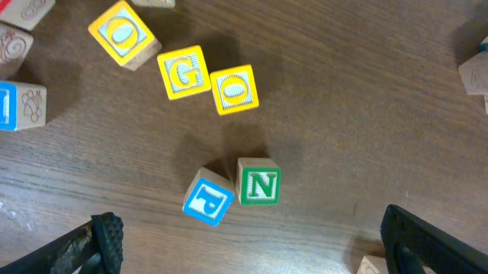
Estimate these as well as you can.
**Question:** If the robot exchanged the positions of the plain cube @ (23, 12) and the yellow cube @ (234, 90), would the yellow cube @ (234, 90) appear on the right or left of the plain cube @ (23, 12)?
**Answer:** left

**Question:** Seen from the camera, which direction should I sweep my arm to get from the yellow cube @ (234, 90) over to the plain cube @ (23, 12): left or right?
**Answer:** left

